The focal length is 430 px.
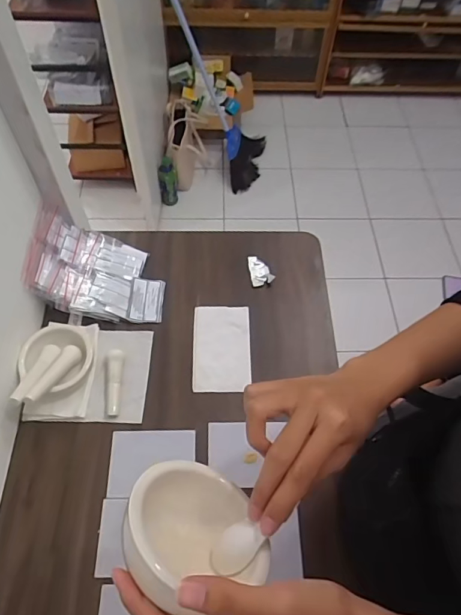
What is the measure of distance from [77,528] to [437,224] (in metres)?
1.790

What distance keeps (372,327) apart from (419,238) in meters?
0.468

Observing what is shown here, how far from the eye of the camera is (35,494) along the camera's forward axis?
53.8 centimetres

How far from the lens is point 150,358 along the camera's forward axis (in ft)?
2.115

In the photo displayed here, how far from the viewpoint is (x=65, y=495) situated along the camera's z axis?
0.540 meters

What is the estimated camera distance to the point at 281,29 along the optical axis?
2.012 meters

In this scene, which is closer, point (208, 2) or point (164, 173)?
point (164, 173)

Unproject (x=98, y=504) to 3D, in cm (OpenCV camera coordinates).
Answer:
(-16.6, 24.6, 53.8)

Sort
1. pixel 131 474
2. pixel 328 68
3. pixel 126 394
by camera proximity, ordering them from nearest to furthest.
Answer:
pixel 131 474
pixel 126 394
pixel 328 68

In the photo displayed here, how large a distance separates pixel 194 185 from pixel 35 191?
1297mm

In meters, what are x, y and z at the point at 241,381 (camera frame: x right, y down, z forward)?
(0.015, 0.107, 0.623)

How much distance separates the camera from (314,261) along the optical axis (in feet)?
2.427

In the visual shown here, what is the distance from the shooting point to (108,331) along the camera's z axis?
0.656 metres

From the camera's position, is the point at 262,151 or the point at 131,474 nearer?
the point at 131,474

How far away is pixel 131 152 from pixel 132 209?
0.767 feet

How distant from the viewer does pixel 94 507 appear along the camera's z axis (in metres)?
0.536

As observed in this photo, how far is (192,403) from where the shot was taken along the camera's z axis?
608 mm

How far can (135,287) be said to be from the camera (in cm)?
69.2

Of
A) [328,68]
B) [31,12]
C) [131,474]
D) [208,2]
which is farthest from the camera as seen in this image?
[328,68]

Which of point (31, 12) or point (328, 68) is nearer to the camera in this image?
point (31, 12)

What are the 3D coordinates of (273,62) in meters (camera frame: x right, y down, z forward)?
(0.213, -1.212, 2.129)

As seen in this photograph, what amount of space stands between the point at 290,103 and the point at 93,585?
89.32 inches

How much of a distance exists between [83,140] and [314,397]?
5.807 feet
